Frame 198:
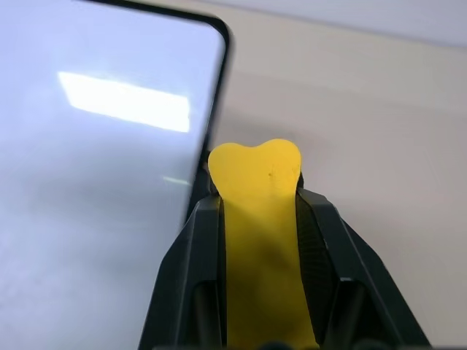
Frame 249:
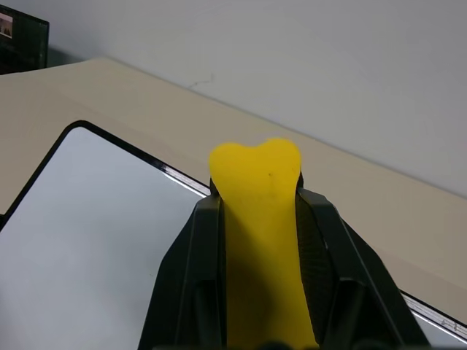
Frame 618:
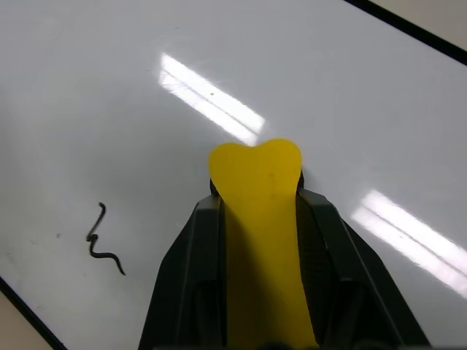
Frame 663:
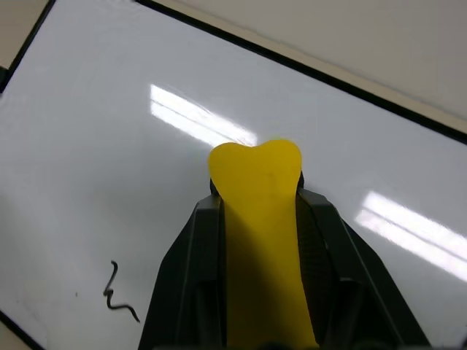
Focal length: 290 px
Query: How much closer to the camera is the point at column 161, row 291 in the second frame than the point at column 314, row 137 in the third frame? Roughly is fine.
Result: 53 mm.
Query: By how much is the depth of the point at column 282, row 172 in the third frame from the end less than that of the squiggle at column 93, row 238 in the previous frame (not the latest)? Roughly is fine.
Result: 24 mm.
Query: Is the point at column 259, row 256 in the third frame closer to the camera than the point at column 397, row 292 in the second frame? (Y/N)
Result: N.
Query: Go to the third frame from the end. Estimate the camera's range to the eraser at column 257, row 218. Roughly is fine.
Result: Approx. 91 mm.
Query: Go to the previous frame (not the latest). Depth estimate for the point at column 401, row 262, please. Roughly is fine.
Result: Approx. 103 mm.
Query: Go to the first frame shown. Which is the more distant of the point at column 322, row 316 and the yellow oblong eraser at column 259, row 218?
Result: The yellow oblong eraser at column 259, row 218.
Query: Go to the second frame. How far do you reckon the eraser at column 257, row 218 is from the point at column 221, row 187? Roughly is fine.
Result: Approx. 16 mm.
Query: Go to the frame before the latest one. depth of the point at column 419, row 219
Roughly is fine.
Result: Approx. 104 mm.
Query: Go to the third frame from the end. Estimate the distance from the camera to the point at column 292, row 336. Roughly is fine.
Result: Approx. 85 mm.
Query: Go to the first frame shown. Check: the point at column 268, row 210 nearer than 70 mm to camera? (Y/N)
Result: N.
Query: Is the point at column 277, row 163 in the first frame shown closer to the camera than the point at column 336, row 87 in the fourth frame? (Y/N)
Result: Y.
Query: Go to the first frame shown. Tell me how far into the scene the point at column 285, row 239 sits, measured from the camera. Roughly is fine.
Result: Approx. 90 mm.
